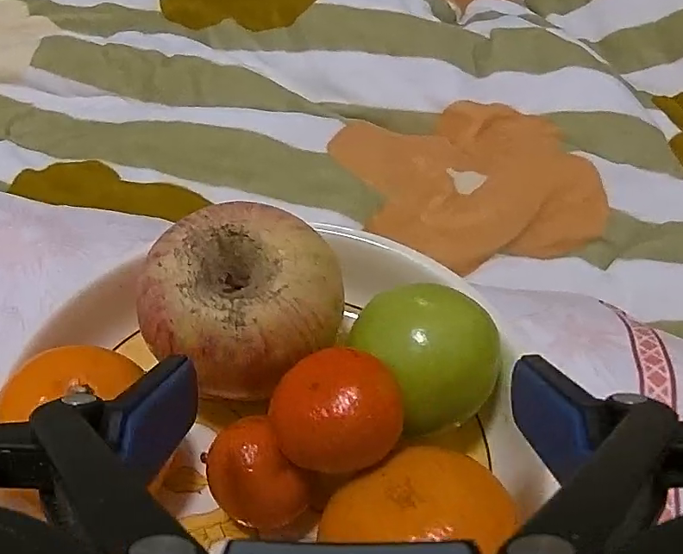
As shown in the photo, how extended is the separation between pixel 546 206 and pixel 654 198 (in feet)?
0.398

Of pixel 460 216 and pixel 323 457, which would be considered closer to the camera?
pixel 323 457

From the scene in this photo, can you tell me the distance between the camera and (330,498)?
0.644ft

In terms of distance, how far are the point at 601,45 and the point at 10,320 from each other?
0.849 meters

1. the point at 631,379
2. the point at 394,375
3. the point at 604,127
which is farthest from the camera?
the point at 604,127

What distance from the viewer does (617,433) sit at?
8.6cm

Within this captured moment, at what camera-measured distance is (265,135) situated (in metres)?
0.643

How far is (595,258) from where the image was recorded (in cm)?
55.6

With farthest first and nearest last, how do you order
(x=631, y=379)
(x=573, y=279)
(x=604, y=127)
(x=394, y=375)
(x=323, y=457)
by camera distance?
(x=604, y=127) > (x=573, y=279) > (x=631, y=379) > (x=394, y=375) > (x=323, y=457)

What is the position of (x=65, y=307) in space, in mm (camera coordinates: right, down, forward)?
(-108, 13, 237)

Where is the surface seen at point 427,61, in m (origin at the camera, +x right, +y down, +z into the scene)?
(0.099, -0.247, 0.706)

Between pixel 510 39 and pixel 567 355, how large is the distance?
22.49 inches

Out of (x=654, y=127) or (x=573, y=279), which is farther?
(x=654, y=127)

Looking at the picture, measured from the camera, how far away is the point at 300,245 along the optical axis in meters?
0.219

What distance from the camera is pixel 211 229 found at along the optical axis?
0.215 metres

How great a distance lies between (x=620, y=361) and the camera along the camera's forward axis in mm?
261

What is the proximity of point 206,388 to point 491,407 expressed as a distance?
4.01 inches

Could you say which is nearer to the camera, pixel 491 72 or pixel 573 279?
pixel 573 279

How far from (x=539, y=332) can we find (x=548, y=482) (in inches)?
3.82

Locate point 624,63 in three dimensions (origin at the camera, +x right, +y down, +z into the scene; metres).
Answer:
(0.400, -0.295, 0.806)

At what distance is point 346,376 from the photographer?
18.2 centimetres

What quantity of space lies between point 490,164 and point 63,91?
0.516 metres

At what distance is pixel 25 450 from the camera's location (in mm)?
85
